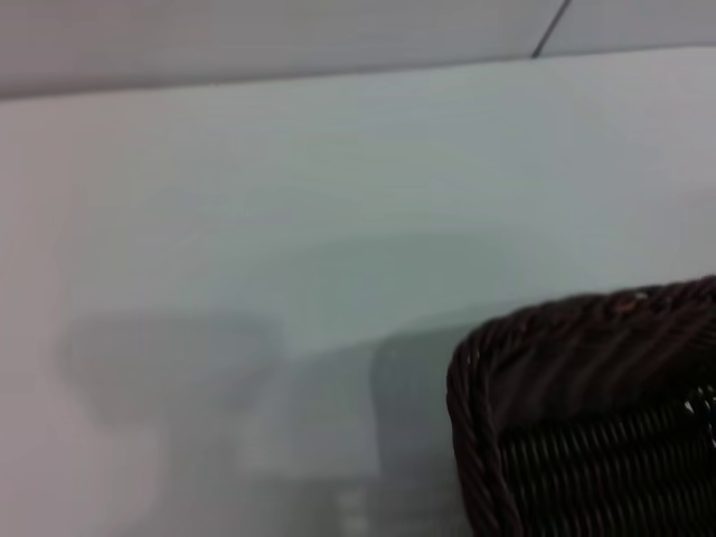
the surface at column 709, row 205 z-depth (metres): 0.47
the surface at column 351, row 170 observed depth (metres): 0.43
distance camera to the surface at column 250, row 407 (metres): 0.34
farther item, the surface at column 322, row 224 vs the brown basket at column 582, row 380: surface at column 322, row 224
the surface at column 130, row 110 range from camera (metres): 0.42
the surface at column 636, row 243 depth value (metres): 0.44
